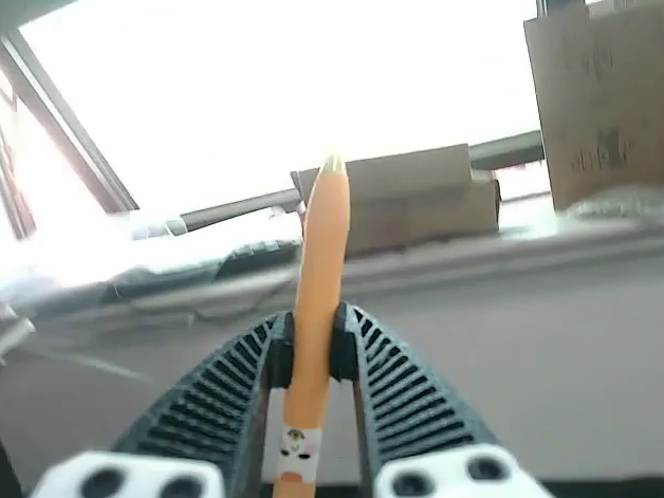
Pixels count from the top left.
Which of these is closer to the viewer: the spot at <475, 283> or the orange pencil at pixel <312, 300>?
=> orange pencil at pixel <312, 300>
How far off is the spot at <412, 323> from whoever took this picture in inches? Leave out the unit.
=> 18.5
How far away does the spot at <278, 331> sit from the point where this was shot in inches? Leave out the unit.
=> 4.9
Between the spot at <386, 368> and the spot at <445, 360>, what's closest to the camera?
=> spot at <386, 368>
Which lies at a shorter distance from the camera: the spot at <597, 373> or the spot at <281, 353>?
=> spot at <281, 353>
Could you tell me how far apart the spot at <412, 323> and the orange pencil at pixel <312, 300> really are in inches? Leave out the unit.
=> 13.9
